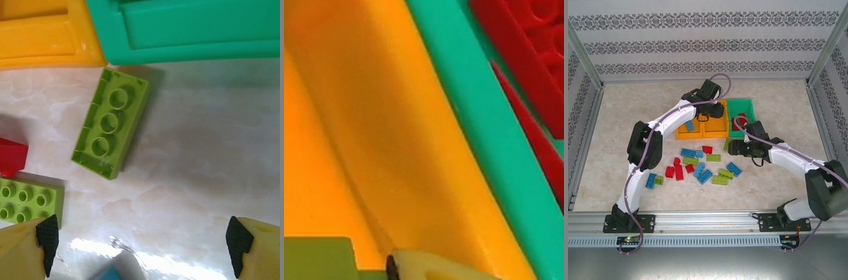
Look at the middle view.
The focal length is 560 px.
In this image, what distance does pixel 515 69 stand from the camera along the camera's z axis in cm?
21.4

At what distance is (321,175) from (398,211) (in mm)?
42

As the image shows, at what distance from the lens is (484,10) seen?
0.679 feet

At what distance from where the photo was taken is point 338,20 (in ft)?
0.45

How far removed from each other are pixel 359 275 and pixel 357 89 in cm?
6.9

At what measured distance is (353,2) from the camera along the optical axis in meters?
0.12

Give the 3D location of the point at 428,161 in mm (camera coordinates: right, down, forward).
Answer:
(1, 5, 130)

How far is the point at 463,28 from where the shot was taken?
13.0 cm

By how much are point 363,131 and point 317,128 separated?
0.127ft

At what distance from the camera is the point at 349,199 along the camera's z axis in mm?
194

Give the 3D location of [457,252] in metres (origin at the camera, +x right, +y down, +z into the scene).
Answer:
(0.007, 0.026, 0.138)

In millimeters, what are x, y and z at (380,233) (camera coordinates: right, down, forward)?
(-15, 30, 187)

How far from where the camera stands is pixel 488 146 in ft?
0.43

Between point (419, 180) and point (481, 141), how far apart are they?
0.060 ft

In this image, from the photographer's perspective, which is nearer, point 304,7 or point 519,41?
point 304,7

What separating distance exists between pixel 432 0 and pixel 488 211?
0.05 m

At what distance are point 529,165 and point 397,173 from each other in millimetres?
34

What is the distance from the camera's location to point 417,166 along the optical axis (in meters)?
0.14

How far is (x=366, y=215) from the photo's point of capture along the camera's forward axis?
7.55 inches
